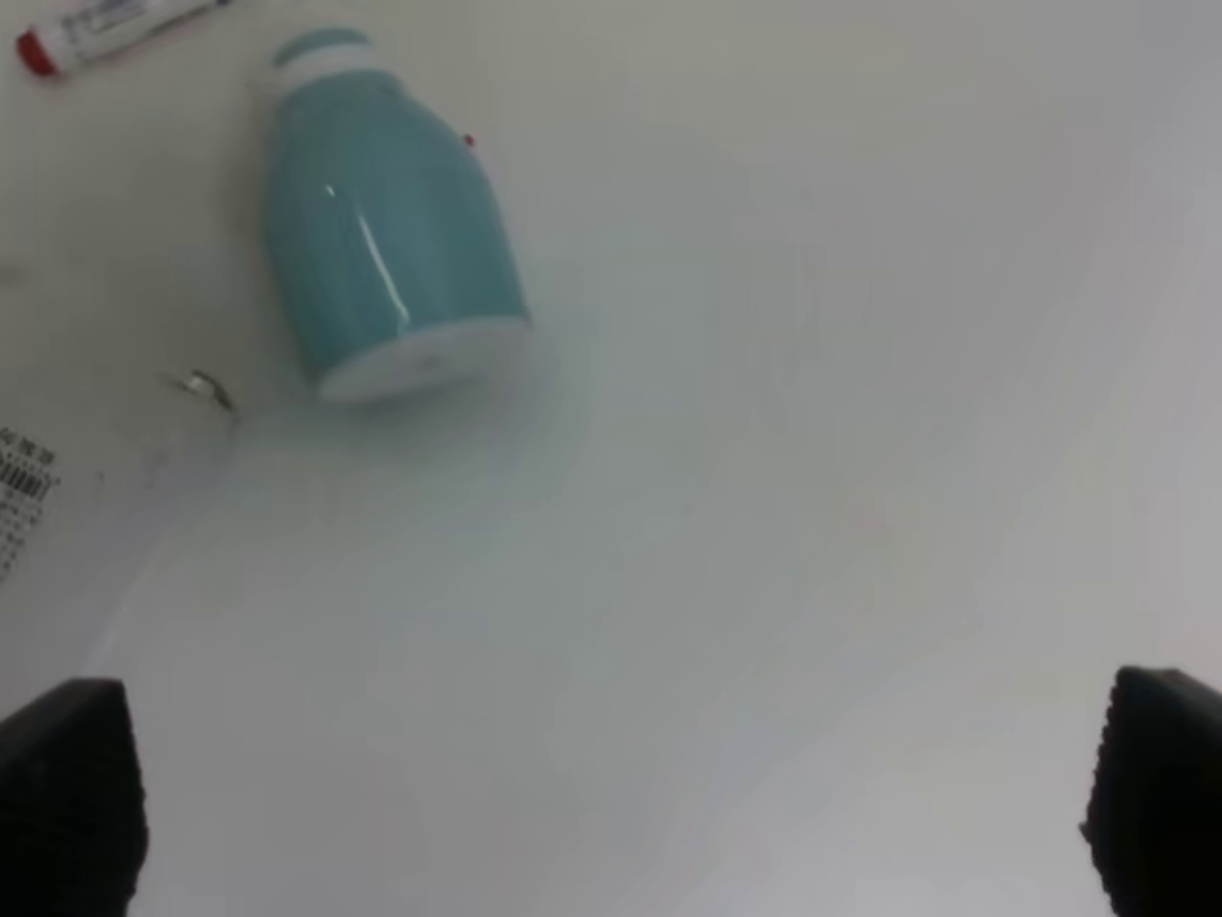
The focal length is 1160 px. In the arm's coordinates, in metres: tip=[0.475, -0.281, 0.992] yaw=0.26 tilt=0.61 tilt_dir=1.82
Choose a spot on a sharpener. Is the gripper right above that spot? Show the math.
Sharpener: at (384, 237)
Where the gripper would land: (588, 724)
Gap right in the image: about -0.053 m
Gap up in the image: about 0.116 m
Image right, in the arm's axes = (cos(yaw), sin(yaw)) = (cos(0.26), sin(0.26)) = (0.966, 0.257)
Image up, in the arm's axes = (-sin(yaw), cos(yaw)) = (-0.257, 0.966)
Move = gap right * image right + gap up * image up = -0.053 * (0.966, 0.257) + 0.116 * (-0.257, 0.966) = (-0.081, 0.098) m
Goal = tip + move = (0.475, -0.281) + (-0.081, 0.098) = (0.394, -0.183) m
Length of the move = sqrt((-0.081)^2 + 0.098^2) = 0.127 m
Lined up (within 0.02 m)? 0.127 >= 0.02, so no
